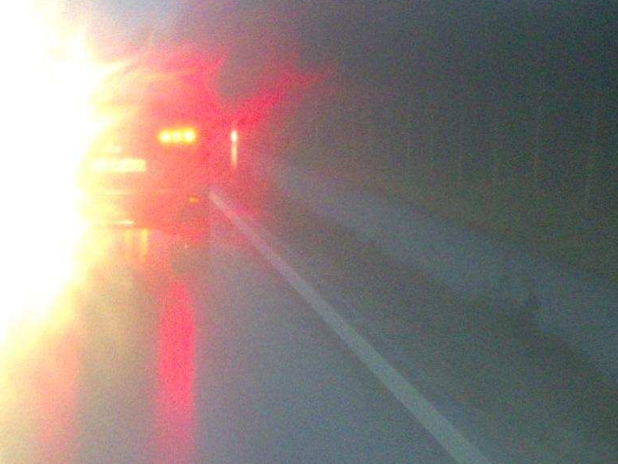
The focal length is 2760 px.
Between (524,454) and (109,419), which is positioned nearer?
(524,454)

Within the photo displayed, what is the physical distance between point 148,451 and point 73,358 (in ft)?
3.49

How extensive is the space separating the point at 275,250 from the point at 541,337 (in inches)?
295

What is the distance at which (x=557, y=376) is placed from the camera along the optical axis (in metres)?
16.1

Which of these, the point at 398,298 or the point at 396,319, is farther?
the point at 398,298

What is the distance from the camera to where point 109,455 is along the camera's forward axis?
24.6m

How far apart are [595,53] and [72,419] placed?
20519mm

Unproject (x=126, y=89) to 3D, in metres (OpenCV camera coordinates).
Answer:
(-1.64, -1.27, 24.75)

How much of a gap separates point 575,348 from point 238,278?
8491 millimetres

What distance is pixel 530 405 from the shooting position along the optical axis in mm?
14484

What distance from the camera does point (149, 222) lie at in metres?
24.8

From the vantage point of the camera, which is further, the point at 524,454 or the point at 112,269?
the point at 112,269

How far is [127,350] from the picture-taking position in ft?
80.8

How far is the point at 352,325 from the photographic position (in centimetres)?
1848

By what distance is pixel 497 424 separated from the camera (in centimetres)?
1350

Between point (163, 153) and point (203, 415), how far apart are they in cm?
235

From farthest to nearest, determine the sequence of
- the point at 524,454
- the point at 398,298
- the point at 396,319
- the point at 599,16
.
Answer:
the point at 599,16, the point at 398,298, the point at 396,319, the point at 524,454

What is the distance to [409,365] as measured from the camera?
15601 millimetres

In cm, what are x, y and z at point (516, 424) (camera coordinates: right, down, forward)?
(100, 92, 1347)

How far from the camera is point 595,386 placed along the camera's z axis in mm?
15071

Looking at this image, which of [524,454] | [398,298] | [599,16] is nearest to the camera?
[524,454]

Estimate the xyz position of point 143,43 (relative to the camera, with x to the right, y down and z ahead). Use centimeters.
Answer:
(-148, -167, 2467)

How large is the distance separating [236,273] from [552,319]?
714 centimetres
